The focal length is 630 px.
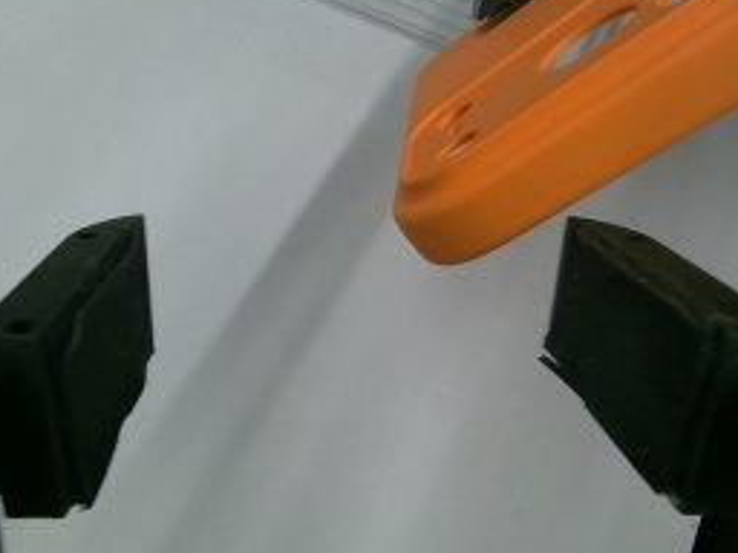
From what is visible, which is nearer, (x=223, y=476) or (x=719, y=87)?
(x=719, y=87)

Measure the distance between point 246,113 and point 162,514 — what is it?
18.2 cm

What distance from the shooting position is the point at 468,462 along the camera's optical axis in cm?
24.4

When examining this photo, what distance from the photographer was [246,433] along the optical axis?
0.240 meters

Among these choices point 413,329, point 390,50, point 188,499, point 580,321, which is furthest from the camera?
point 390,50

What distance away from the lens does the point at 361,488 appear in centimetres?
23.7

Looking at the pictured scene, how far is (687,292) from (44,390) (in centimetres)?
8.0

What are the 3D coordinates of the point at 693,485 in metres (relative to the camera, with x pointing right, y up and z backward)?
(0.040, -0.026, -0.082)

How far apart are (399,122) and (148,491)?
19.7 centimetres

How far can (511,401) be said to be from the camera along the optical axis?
255 mm

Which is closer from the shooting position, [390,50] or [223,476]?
[223,476]

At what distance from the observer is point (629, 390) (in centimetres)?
9.1

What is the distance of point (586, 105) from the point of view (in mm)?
90

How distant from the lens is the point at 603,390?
9.7 centimetres

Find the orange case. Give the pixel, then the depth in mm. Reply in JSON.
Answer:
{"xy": [638, 73], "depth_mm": 88}

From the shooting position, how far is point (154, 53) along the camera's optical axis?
1.005ft

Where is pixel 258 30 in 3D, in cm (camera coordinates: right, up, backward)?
(-5.8, 12.8, -31.7)

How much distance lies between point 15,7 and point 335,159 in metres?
0.193
